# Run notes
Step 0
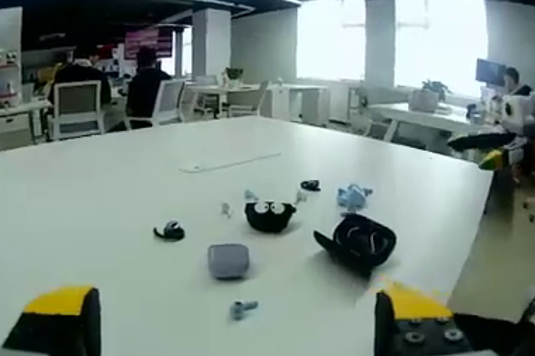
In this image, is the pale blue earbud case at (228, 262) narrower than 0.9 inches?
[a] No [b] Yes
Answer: a
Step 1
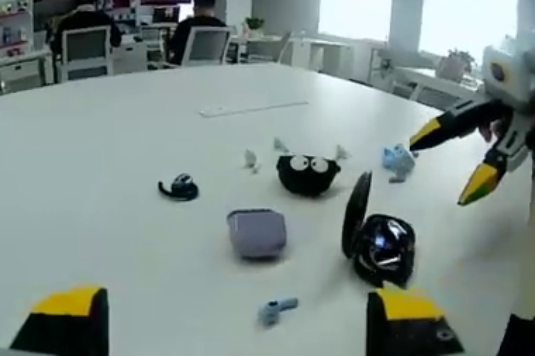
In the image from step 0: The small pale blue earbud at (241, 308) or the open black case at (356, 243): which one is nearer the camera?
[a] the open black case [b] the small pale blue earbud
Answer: b
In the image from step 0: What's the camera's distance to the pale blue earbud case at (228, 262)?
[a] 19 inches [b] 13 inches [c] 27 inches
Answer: b
